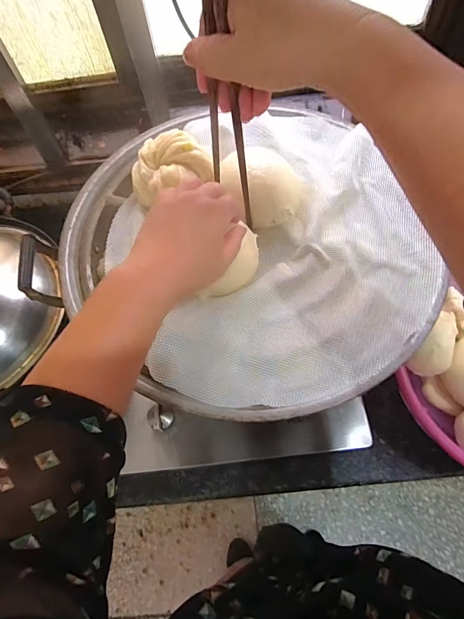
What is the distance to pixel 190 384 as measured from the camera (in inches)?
13.48

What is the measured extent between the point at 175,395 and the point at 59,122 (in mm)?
635

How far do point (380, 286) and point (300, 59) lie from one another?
24.0cm

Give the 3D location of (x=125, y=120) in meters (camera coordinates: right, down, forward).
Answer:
(-0.201, -0.359, 0.703)

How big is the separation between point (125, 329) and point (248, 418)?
135 mm

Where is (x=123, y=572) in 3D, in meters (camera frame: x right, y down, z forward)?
(-0.331, 0.801, 1.130)

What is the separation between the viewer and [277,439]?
3.485 feet

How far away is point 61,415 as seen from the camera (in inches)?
8.50

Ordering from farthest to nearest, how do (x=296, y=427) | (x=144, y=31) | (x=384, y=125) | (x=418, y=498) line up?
(x=418, y=498), (x=296, y=427), (x=144, y=31), (x=384, y=125)

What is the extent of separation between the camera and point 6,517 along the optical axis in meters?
0.19

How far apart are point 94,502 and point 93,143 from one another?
643 millimetres

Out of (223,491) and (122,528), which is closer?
(223,491)

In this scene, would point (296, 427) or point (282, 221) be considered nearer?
point (282, 221)

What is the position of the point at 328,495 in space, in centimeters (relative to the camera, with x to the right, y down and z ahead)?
(31.1, 59.8, 119.1)

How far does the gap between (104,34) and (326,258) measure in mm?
532

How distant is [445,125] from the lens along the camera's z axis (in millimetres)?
175

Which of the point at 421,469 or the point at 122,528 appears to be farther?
the point at 122,528

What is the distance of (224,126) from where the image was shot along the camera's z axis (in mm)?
457

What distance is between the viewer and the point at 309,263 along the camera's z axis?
391 millimetres

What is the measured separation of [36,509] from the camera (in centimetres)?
19.7

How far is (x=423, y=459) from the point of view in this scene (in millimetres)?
521

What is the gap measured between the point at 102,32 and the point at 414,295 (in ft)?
2.04

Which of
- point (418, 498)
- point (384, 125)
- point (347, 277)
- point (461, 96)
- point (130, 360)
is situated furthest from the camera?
point (418, 498)
